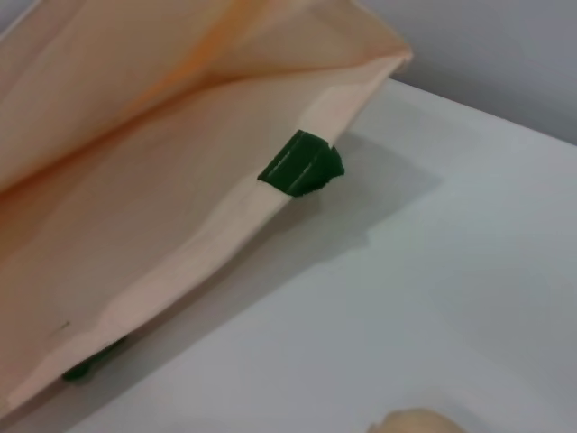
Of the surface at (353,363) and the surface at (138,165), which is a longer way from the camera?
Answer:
surface at (138,165)
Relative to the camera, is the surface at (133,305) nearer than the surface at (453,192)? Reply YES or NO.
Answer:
YES
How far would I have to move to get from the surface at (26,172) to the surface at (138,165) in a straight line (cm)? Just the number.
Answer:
7.5
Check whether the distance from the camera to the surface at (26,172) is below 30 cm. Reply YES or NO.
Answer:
NO
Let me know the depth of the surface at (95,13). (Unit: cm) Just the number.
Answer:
28.7
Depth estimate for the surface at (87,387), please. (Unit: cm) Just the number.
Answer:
28.1
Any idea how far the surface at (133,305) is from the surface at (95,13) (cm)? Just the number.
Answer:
15.4
